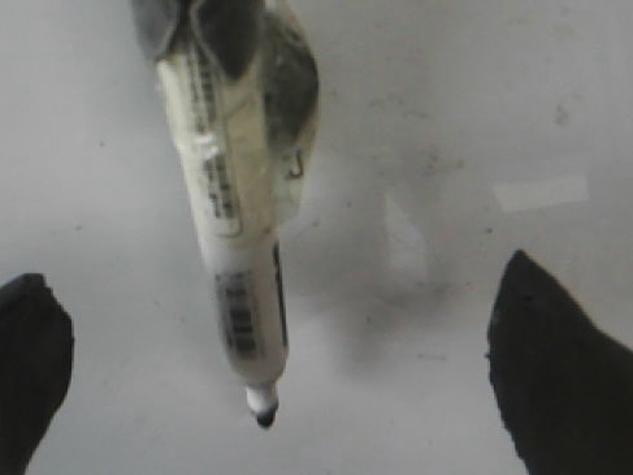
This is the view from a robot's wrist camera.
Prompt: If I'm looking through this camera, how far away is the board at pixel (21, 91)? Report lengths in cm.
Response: about 12.1 cm

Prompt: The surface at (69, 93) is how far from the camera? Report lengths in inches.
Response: about 4.8 in

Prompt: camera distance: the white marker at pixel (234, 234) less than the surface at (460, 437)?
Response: yes

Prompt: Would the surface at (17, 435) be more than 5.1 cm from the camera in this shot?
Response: yes

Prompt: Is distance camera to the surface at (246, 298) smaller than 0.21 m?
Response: yes

